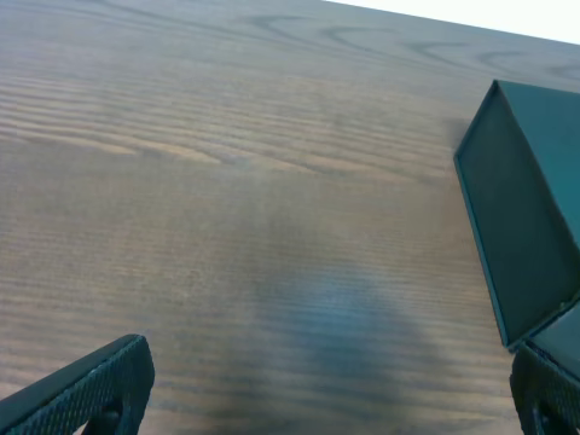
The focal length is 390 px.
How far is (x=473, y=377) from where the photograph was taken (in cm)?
21.6

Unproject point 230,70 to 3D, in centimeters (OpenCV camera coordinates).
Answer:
(-5.8, -14.5, 39.5)

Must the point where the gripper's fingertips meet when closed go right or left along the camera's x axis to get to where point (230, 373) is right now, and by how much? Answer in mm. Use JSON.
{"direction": "left", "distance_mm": 39}

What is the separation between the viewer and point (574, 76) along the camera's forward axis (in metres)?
0.485

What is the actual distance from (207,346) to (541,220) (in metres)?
0.197

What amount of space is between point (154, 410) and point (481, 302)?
20.3 cm

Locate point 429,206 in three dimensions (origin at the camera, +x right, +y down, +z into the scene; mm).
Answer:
(111, -9, 301)

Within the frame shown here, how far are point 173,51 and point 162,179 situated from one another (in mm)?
183

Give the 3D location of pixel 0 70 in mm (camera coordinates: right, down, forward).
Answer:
(-243, -124, 355)

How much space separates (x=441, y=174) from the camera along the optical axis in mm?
328

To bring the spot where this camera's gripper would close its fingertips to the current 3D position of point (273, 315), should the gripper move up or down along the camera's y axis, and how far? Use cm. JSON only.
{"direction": "down", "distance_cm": 2.4}

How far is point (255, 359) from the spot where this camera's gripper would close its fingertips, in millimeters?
130

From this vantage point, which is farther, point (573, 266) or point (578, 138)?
point (578, 138)

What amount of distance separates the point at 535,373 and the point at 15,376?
226 mm

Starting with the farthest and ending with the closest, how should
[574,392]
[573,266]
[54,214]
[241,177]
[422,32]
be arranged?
1. [422,32]
2. [241,177]
3. [54,214]
4. [573,266]
5. [574,392]

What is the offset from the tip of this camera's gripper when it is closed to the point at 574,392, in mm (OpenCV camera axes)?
(44, -1, -28)

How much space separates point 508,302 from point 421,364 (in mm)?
67

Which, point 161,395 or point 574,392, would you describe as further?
point 161,395

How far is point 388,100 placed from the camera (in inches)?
15.41

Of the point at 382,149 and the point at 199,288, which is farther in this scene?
the point at 382,149

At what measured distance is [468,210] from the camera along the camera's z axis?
298 millimetres

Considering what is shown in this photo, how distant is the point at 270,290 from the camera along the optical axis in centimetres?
24.2

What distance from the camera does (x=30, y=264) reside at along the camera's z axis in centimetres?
24.1

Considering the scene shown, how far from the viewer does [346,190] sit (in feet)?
0.995

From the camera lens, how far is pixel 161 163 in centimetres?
30.3

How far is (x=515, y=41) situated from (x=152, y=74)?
493 millimetres

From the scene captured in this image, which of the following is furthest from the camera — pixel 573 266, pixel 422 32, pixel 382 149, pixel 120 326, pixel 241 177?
pixel 422 32
